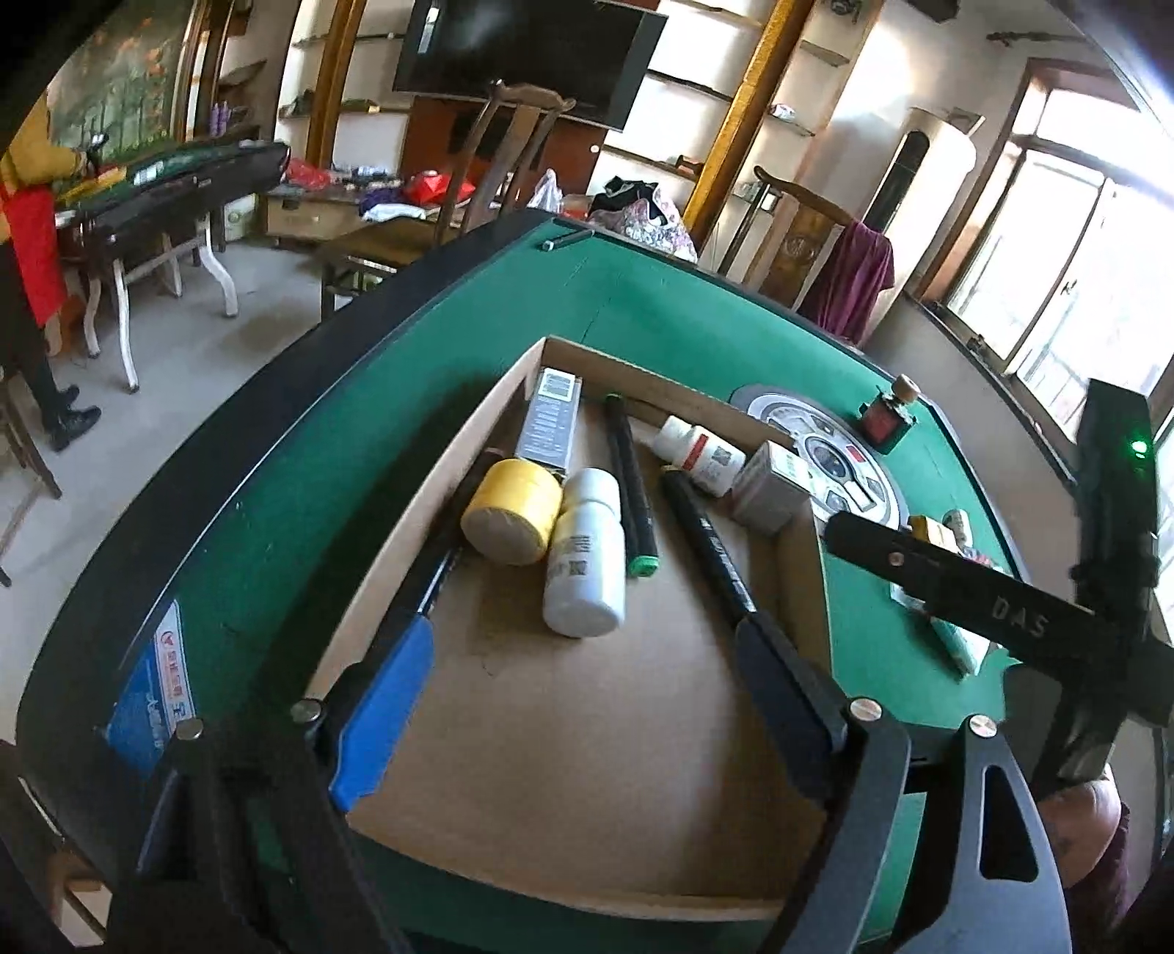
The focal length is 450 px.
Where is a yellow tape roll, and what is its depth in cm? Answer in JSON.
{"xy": [511, 511], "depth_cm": 18.5}
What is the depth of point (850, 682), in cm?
22.9
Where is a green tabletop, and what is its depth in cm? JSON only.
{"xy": [263, 473], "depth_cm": 20.2}
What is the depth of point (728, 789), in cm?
16.6
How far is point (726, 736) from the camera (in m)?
0.184
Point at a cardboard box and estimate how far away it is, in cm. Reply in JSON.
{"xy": [587, 734], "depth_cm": 16.9}
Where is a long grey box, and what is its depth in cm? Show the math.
Pixel: (551, 428)
Endpoints: (528, 410), (576, 425)
Size in pixels = sqrt((576 - 528)**2 + (425 - 410)**2) = 50 px
True size ~ 2.8 cm
Distance from the camera = focal length * true size / size in pixels = 450 * 2.8 / 50 = 25.2 cm
